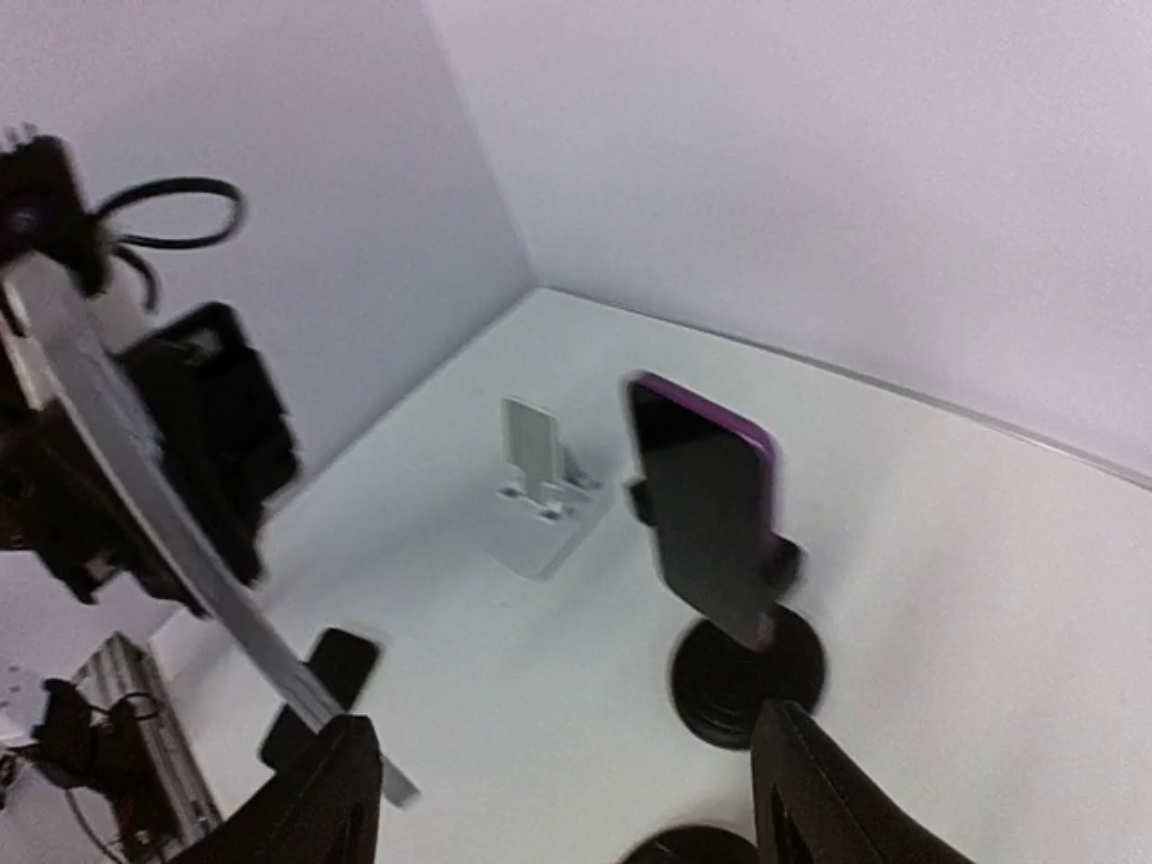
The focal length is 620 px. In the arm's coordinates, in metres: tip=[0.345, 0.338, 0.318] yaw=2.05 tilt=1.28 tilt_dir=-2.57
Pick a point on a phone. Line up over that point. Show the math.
Phone: at (717, 467)
Going straight down, the gripper lands: below the image
Error right in the image ~ 0.037 m
Error up in the image ~ 0.127 m
Image right, in the arm's axes = (cos(yaw), sin(yaw)) = (cos(2.05), sin(2.05)) = (-0.461, 0.887)
Image up, in the arm's axes = (-sin(yaw), cos(yaw)) = (-0.887, -0.461)
Move = error right * image right + error up * image up = 0.037 * (-0.461, 0.887) + 0.127 * (-0.887, -0.461) = (-0.130, -0.026) m
Goal = tip + move = (0.345, 0.338) + (-0.130, -0.026) = (0.215, 0.312) m
Distance to move = sqrt((-0.130)**2 + (-0.026)**2) = 0.133 m
Already lined up (within 0.02 m)? 0.133 >= 0.02, so no
